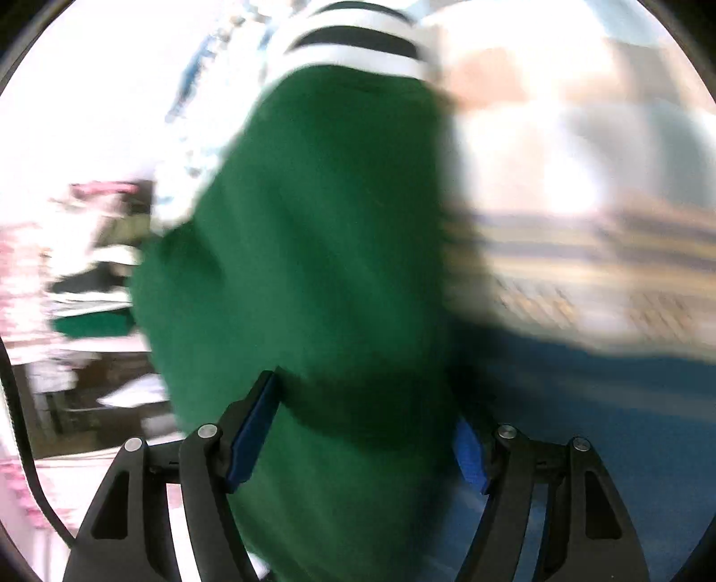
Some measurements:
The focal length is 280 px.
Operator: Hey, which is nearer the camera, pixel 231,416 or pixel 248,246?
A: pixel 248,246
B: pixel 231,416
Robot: B
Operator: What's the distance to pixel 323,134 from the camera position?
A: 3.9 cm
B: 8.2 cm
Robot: B
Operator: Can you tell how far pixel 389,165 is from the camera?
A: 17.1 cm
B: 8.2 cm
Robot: B
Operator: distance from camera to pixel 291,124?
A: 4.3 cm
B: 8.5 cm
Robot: B
